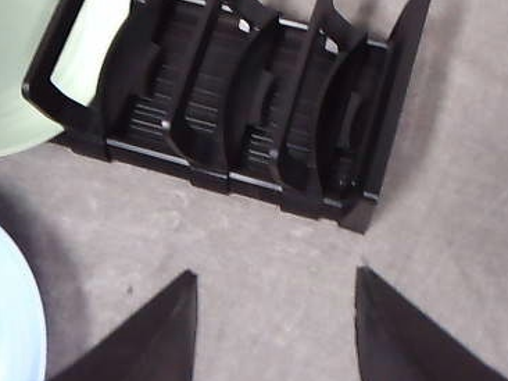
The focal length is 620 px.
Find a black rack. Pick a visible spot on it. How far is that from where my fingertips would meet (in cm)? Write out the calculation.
Where the fingertips would meet: at (278, 290), depth ≈ 12.3 cm
Black rack: at (224, 93), depth ≈ 35.2 cm
Ahead = object depth - fingertip depth = 35.2 - 12.3 = 22.9 cm
Right of the fingertips ≈ -2.9 cm
Down from the fingertips ≈ -5.6 cm
Straight-line distance = √(ahead² + right² + down²) = √(22.9² + (-2.9)² + (-5.6)²) = 23.8 cm
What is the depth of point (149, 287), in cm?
35.4
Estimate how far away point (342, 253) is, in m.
0.354
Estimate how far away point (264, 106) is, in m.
0.370
